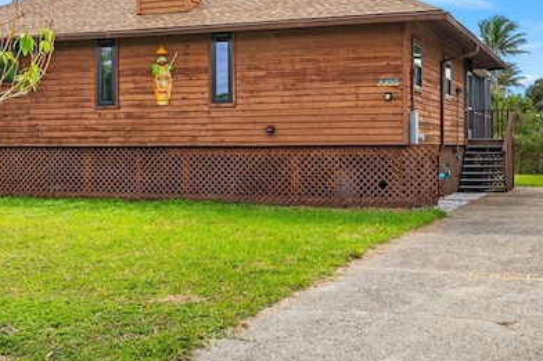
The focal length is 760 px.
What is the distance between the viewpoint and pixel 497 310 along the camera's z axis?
599cm

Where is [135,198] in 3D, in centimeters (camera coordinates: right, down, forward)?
(-287, 38, 1594)

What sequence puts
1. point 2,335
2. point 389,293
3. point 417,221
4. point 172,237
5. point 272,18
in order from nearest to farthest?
1. point 2,335
2. point 389,293
3. point 172,237
4. point 417,221
5. point 272,18

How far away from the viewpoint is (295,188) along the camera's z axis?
48.3ft

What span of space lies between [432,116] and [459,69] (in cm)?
407

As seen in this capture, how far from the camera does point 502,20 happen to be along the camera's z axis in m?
49.8

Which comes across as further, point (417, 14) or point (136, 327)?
point (417, 14)

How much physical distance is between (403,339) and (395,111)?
354 inches

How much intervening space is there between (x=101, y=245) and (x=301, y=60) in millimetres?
6484

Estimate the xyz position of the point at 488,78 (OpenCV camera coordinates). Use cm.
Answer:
(681, -323, 2390)

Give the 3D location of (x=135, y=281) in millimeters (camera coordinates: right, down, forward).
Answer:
(-1230, 909, 6869)

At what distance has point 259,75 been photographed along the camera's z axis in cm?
1460

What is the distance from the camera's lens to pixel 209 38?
49.0ft

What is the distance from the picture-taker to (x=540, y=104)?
5570 centimetres

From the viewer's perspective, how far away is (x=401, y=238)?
9.98m

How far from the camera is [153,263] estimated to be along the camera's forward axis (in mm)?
7832

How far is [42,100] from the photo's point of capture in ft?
54.0

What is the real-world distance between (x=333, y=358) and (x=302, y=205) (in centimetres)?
989

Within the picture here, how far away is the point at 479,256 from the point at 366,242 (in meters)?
1.39

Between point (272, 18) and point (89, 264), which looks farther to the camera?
point (272, 18)

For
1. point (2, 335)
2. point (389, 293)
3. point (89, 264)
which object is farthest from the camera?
point (89, 264)

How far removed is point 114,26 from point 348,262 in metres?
9.26
